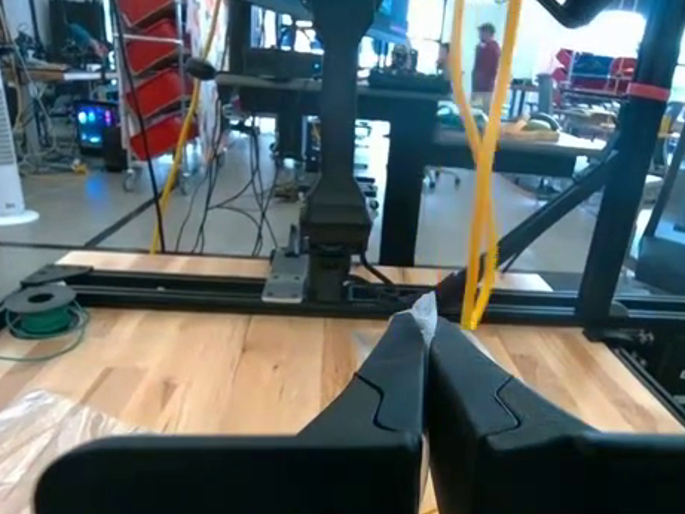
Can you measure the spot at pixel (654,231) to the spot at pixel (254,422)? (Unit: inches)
around 85.2 inches
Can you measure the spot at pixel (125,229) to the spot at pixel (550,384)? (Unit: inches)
around 120.6 inches
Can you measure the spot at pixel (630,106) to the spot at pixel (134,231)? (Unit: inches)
around 119.2 inches
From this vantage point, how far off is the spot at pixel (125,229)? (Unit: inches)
around 122.7 inches
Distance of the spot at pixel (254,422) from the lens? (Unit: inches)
around 17.3 inches
